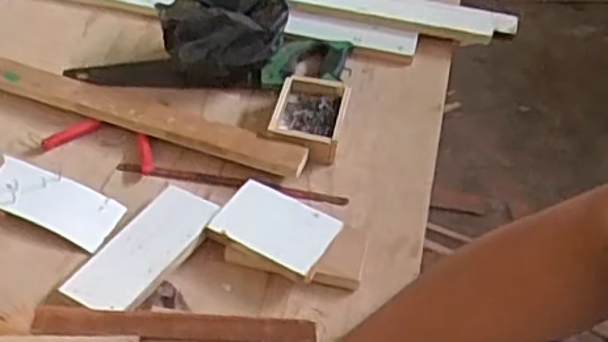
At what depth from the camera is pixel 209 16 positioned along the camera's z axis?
104.6 cm

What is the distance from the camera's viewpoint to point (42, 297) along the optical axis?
809 millimetres

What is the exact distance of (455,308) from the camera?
44.8cm

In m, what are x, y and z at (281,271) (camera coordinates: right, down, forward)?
(-0.027, 0.116, 0.850)

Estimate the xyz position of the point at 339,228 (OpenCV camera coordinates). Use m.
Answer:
(0.041, 0.069, 0.888)

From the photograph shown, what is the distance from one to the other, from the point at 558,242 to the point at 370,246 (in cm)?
44.8

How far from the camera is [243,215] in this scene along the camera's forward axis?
0.88 metres

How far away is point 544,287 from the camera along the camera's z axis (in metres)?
0.45

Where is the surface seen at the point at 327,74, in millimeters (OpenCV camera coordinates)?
(35, -149, 1165)

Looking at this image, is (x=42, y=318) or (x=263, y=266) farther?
(x=263, y=266)

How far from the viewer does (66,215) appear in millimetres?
892

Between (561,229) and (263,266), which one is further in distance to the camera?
(263,266)

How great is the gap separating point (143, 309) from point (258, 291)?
0.460 feet

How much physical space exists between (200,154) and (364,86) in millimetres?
328

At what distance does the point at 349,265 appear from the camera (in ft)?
2.85

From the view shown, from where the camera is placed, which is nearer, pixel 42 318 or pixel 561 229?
pixel 561 229

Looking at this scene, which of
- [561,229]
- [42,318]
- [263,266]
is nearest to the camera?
[561,229]

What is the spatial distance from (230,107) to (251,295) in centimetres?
33.8

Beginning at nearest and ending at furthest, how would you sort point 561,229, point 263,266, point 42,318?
point 561,229 → point 42,318 → point 263,266

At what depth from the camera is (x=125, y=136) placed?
100.3 centimetres

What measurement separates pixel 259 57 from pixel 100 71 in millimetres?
246

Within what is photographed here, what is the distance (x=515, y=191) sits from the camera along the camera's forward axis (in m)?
2.15

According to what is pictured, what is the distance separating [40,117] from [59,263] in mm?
263
